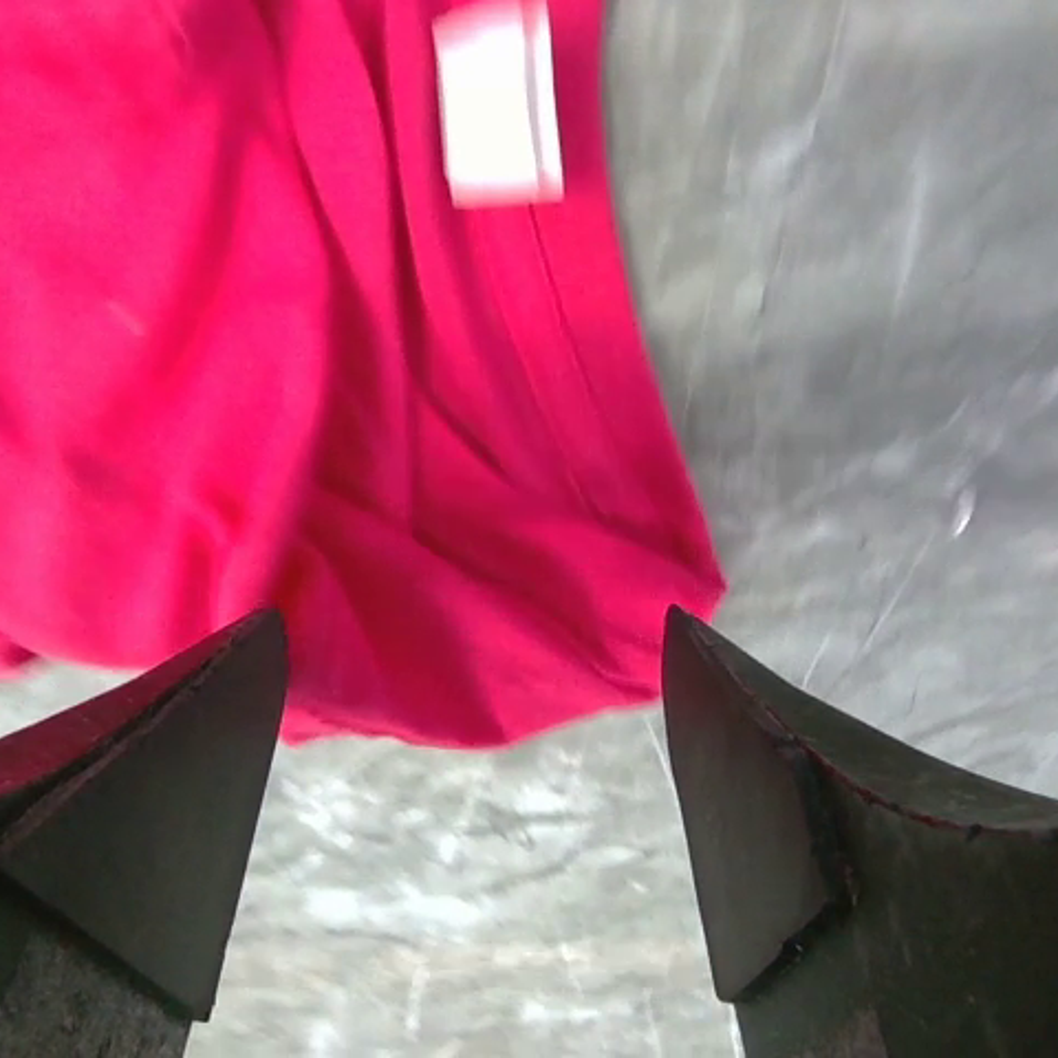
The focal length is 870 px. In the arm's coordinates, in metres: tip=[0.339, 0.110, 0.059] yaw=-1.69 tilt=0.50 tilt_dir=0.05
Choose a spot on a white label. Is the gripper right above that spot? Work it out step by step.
White label: pixel (497, 100)
Going straight down, the gripper lands at: (496, 536)
Error right in the picture ≈ 0.003 m
Error up in the picture ≈ 0.085 m
Picture right, in the arm's axes = (cos(yaw), sin(yaw)) = (cos(-1.69), sin(-1.69)) = (-0.119, -0.993)
Picture up, in the arm's axes = (-sin(yaw), cos(yaw)) = (0.993, -0.119)
Move = error right × picture right + error up × picture up = 0.003 × (-0.119, -0.993) + 0.085 × (0.993, -0.119) = (0.084, -0.013) m
New position = tip + move = (0.339, 0.110) + (0.084, -0.013) = (0.423, 0.097) m
Distance to move = √(0.084² + (-0.013)²) = 0.085 m
Lined up (within 0.02 m)? 0.085 ≥ 0.02, so no
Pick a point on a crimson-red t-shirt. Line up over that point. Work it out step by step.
Crimson-red t-shirt: pixel (65, 331)
Going straight down, the gripper lands at: (496, 536)
Error right in the picture ≈ -0.084 m
Error up in the picture ≈ 0.045 m
Picture right, in the arm's axes = (cos(yaw), sin(yaw)) = (cos(-1.69), sin(-1.69)) = (-0.119, -0.993)
Picture up, in the arm's axes = (-sin(yaw), cos(yaw)) = (0.993, -0.119)
Move = error right × picture right + error up × picture up = -0.084 × (-0.119, -0.993) + 0.045 × (0.993, -0.119) = (0.055, 0.078) m
New position = tip + move = (0.339, 0.110) + (0.055, 0.078) = (0.394, 0.188) m
Distance to move = √(0.055² + 0.078²) = 0.095 m
Lined up before moving (within 0.02 m)? 0.095 ≥ 0.02, so no
